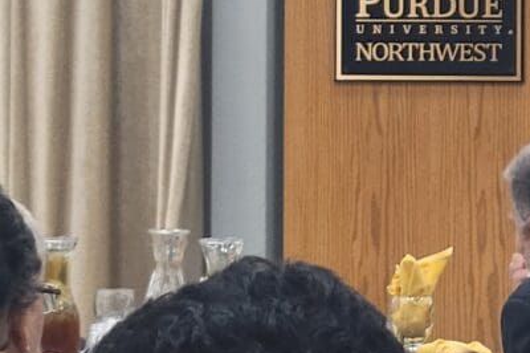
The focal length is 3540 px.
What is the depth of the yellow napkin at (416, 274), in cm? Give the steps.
Edges: (388, 294), (453, 249)
True size ≈ 14.1 cm
Size in the image = √((453 - 388)² + (294 - 249)²) = 79 px
Depth = focal length · true size / size in the image = 3540 · 14.1 / 79 = 631.8 cm
